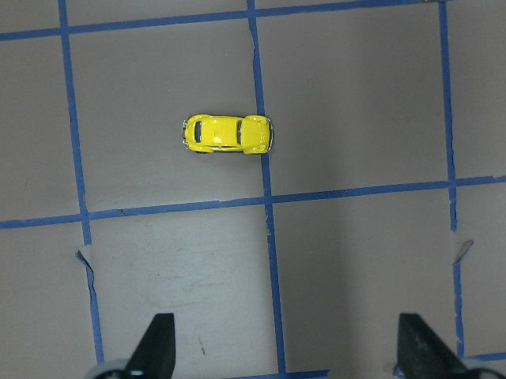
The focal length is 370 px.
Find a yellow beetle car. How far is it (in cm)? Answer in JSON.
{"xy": [208, 133], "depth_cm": 45.0}
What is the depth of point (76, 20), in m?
0.466
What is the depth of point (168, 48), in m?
0.469
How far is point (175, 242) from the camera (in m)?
0.483
